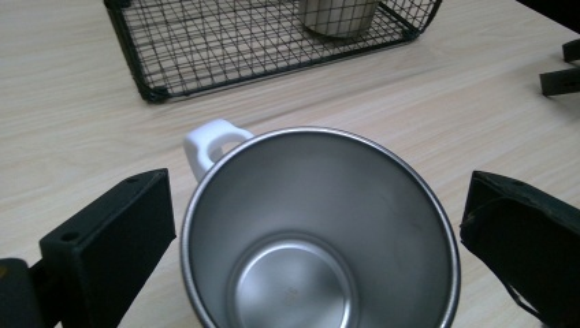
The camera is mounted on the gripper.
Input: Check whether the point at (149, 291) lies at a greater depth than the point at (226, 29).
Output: No
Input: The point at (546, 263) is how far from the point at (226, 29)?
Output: 13.8 inches
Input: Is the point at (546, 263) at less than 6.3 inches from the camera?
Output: Yes
